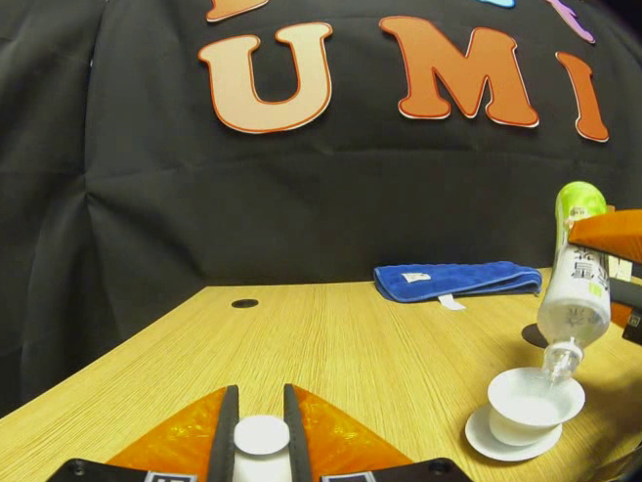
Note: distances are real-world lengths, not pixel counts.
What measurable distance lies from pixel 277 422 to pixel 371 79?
0.741 meters

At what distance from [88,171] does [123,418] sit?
67.3cm

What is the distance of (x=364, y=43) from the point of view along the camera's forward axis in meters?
0.609

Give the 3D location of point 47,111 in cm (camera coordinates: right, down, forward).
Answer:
(-56.5, -34.3, 42.8)

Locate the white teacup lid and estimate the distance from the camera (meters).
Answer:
(262, 463), 0.081 meters

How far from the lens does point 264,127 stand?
66.6 centimetres

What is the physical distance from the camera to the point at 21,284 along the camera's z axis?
37.5 cm

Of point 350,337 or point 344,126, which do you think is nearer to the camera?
point 350,337

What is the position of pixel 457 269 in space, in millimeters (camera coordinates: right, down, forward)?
(321, 68, 678)

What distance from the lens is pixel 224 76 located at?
0.634m

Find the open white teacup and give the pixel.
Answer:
(535, 400)

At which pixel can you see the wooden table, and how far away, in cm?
(335, 341), 44.2 cm

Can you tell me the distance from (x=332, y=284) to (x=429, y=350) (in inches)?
15.45

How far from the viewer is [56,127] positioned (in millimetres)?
462

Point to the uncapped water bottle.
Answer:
(577, 287)

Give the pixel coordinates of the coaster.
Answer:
(486, 441)

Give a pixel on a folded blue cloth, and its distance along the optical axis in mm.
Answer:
[452,280], 635 mm

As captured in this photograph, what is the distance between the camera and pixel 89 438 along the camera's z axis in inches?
6.40

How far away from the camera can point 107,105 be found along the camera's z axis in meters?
0.584

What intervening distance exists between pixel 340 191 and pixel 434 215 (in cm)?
22.5

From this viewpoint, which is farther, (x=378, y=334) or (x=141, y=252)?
(x=141, y=252)

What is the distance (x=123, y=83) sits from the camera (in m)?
0.585

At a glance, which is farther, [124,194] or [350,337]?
[124,194]
